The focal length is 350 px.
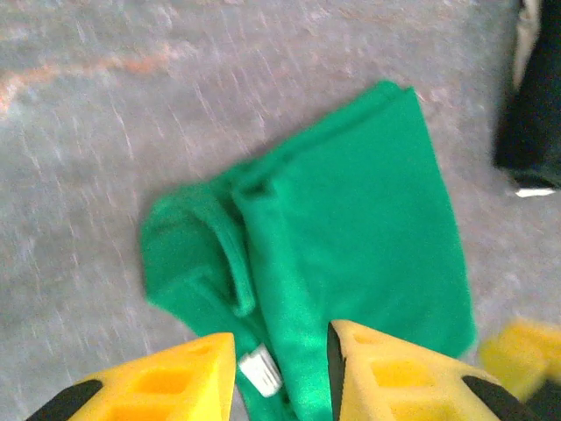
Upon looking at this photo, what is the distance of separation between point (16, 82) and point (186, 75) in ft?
0.249

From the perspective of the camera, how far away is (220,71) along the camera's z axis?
19.5 centimetres

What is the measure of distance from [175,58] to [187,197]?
3.00 inches

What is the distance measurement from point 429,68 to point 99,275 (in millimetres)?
296

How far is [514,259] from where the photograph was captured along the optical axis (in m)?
0.410

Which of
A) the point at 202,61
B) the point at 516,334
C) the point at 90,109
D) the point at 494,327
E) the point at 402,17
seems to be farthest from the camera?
the point at 494,327

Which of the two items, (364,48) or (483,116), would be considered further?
(483,116)

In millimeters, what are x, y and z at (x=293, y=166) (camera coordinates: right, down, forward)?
(10, -27, 205)

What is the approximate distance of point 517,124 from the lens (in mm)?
340

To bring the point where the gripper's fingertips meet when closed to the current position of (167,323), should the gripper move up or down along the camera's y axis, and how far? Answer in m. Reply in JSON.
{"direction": "down", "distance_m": 0.027}

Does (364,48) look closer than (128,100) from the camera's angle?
No

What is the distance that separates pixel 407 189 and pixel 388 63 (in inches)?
3.92

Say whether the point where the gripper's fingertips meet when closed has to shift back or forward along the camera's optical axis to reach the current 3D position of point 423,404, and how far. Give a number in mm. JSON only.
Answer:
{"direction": "back", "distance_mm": 36}

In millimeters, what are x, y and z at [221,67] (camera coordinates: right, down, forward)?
(-31, -82, 195)

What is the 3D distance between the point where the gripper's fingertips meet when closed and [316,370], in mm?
135

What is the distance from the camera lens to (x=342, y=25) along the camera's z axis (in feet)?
0.786

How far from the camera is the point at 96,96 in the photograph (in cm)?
16.4

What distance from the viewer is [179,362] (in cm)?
7.1

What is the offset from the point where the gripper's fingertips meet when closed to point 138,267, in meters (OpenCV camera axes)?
(-0.074, -0.006, 0.086)

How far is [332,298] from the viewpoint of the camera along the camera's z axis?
0.241m

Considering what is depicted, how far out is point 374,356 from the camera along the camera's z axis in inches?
2.79

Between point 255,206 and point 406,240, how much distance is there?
0.164m

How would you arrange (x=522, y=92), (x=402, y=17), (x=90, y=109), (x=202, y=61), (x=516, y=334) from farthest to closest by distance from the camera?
(x=522, y=92) > (x=402, y=17) > (x=516, y=334) > (x=202, y=61) > (x=90, y=109)

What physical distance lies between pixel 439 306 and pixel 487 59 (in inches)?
9.83

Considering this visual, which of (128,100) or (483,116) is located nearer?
(128,100)

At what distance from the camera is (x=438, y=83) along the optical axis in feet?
0.994

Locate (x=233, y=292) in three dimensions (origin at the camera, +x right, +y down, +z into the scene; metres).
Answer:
(-0.024, 0.045, 0.192)
